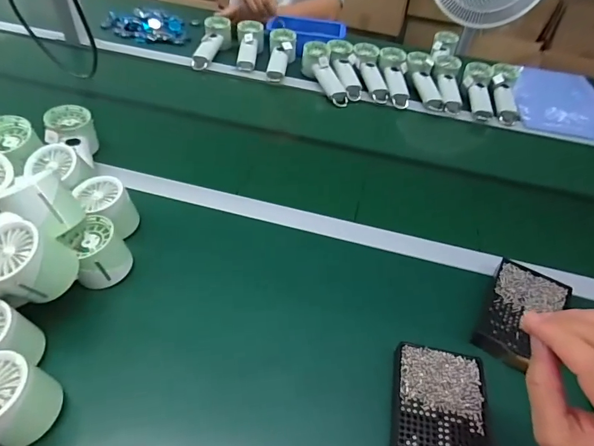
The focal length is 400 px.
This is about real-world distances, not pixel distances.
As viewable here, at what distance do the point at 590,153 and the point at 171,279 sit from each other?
0.993 meters

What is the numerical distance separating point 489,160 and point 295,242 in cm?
91.7

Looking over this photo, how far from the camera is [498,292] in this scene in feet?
1.608

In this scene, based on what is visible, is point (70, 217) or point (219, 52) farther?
point (219, 52)

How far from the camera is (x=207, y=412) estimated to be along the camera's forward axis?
518mm

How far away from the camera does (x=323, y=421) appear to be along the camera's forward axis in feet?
1.576

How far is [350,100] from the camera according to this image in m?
0.906

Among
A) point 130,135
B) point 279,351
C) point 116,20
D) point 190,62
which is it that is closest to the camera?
point 279,351

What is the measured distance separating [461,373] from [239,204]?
1.235 feet

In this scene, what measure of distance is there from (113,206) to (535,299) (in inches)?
20.82

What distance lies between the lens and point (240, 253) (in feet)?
1.851

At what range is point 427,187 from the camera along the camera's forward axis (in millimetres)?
1462

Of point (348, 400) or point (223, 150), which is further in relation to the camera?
point (223, 150)

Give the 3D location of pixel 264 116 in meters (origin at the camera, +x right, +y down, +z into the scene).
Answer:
(-0.094, -0.311, 1.181)

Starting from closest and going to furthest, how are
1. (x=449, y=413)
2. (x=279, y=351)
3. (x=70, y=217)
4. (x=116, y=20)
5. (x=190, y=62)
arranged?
(x=449, y=413)
(x=70, y=217)
(x=279, y=351)
(x=190, y=62)
(x=116, y=20)

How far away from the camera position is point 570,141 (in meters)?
0.984

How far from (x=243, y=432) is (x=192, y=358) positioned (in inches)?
4.47

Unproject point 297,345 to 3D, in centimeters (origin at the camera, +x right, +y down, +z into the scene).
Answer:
(0.2, 15.8, 51.8)

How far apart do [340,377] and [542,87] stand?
3.868 feet

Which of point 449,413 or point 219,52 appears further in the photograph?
point 219,52

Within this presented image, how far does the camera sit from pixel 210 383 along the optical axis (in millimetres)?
529

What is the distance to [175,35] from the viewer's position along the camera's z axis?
3.560 feet

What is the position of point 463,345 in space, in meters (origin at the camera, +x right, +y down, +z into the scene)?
(0.193, 0.142, 0.456)
